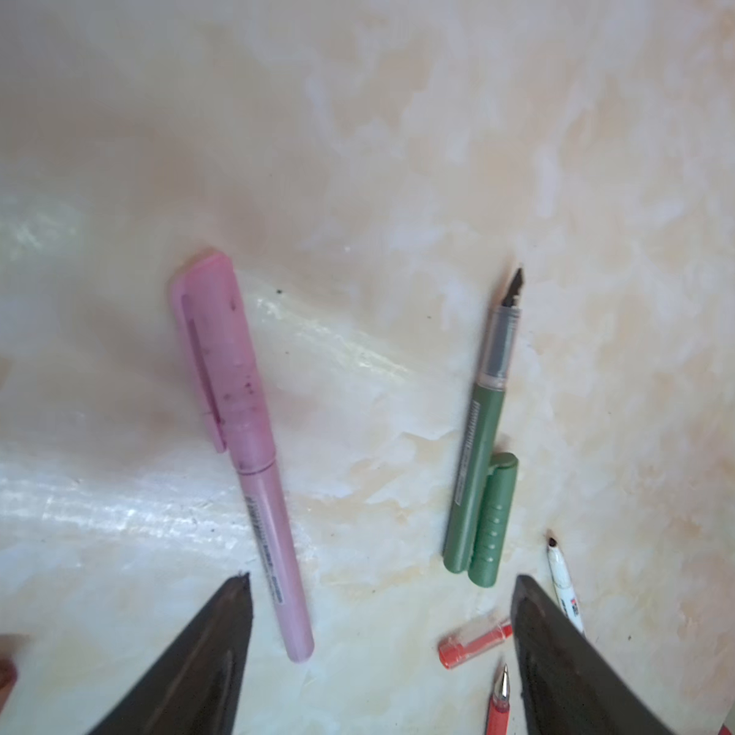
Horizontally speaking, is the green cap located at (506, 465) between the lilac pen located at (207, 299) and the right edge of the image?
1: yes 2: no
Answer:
1
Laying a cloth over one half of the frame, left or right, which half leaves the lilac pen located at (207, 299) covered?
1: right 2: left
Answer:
2
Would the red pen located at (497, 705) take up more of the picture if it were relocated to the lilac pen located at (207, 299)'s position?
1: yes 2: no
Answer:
1
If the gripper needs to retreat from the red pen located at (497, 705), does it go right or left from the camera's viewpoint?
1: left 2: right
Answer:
1
